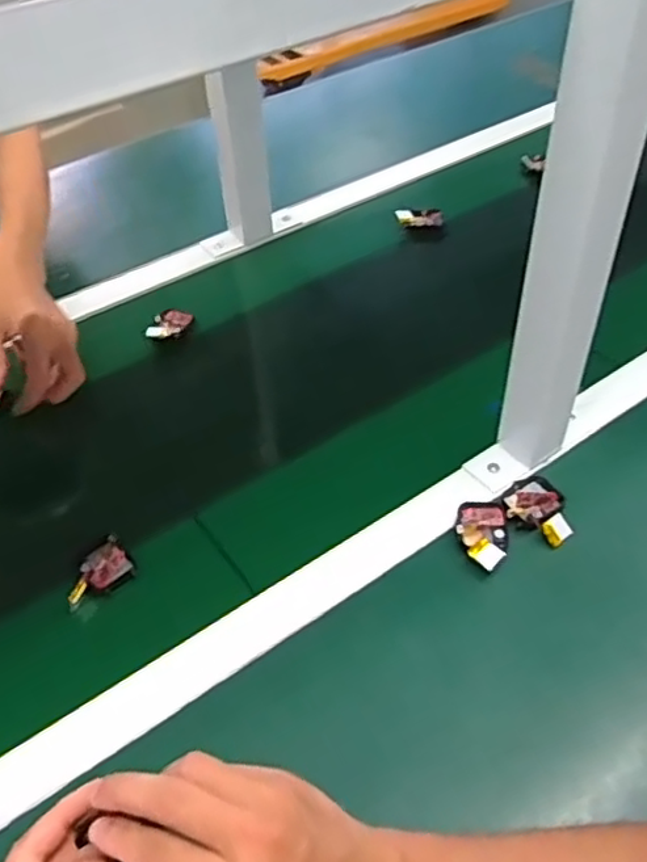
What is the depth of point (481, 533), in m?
0.58
